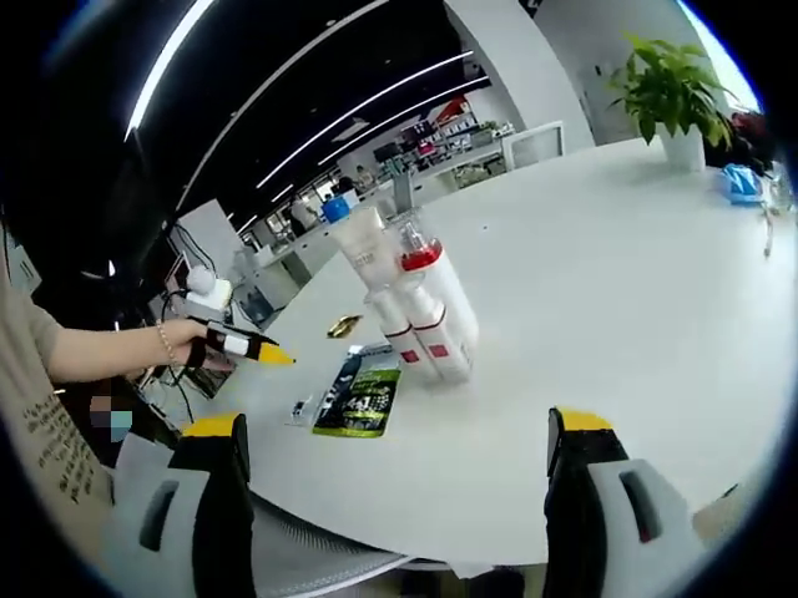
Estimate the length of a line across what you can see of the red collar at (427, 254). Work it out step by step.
Actual size ≈ 4.3 cm
Endpoints: (402, 267), (442, 247)
Apparent size = √((442 − 402)² + (267 − 247)²) = 45 px
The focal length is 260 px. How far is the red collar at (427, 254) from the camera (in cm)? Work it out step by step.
Distance = focal length × actual size / apparent size = 260 × 4.3 / 45 = 24.8 cm
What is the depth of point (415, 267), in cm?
24.2
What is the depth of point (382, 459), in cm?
21.9
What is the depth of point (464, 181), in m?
4.020
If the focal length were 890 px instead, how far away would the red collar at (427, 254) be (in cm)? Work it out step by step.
Distance = focal length × actual size / apparent size = 890 × 4.3 / 45 = 85.0 cm
